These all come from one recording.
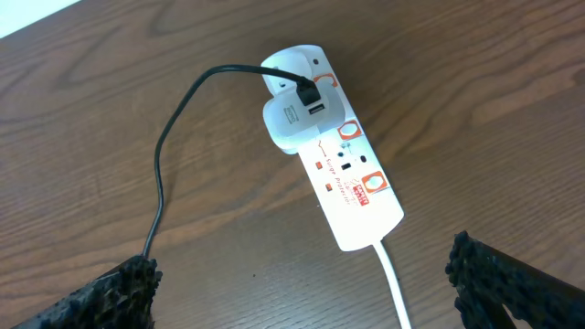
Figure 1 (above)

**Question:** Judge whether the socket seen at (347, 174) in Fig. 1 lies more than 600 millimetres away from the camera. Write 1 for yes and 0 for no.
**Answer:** 0

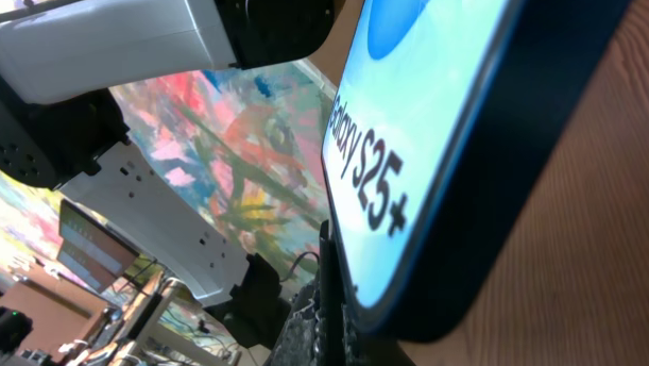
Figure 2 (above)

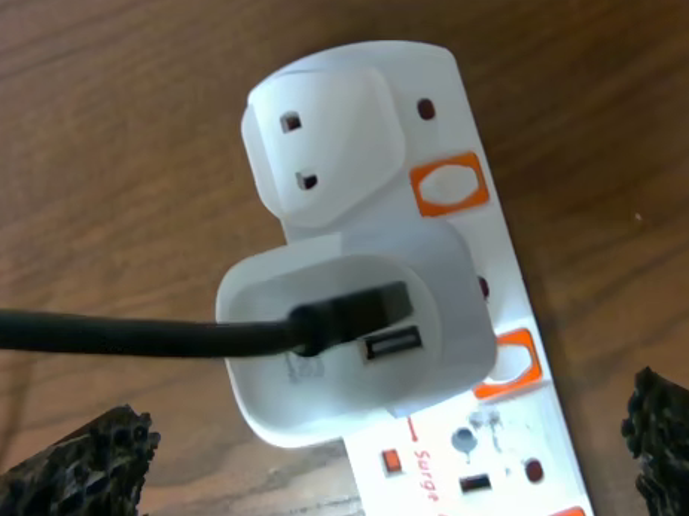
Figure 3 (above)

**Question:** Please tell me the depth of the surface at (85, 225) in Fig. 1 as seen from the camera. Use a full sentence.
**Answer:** The camera is separated from the surface at (85, 225) in Fig. 1 by 332 millimetres.

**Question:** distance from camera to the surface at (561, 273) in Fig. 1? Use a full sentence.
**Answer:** The camera depth at the surface at (561, 273) in Fig. 1 is 258 millimetres.

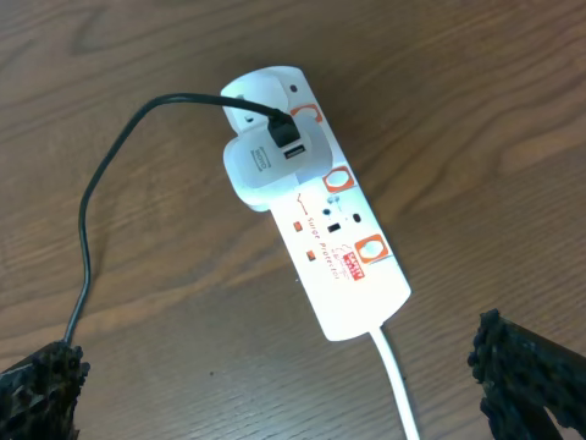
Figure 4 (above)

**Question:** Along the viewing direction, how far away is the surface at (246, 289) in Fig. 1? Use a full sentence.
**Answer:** Relative to the camera, the surface at (246, 289) in Fig. 1 sits at a depth of 293 millimetres.

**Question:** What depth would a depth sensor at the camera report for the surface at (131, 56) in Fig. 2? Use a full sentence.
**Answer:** Judging by eye, the surface at (131, 56) in Fig. 2 is 212 millimetres from the camera.

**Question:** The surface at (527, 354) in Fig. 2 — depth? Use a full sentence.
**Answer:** Relative to the camera, the surface at (527, 354) in Fig. 2 sits at a depth of 273 millimetres.

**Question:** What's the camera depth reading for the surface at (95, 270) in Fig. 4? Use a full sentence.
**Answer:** The range from the camera to the surface at (95, 270) in Fig. 4 is 312 millimetres.

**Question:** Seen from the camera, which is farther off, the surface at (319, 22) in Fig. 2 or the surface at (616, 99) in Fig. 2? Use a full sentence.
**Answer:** Of the surface at (319, 22) in Fig. 2 and the surface at (616, 99) in Fig. 2, the more remote from the camera is the surface at (616, 99) in Fig. 2.

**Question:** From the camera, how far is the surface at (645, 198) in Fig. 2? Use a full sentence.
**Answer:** The picture puts the surface at (645, 198) in Fig. 2 at a depth of 282 millimetres.

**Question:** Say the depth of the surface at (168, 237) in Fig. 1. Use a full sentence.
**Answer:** Relative to the camera, the surface at (168, 237) in Fig. 1 sits at a depth of 315 millimetres.

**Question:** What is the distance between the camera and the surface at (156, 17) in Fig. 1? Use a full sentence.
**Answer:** The distance between the camera and the surface at (156, 17) in Fig. 1 comes out to 373 millimetres.

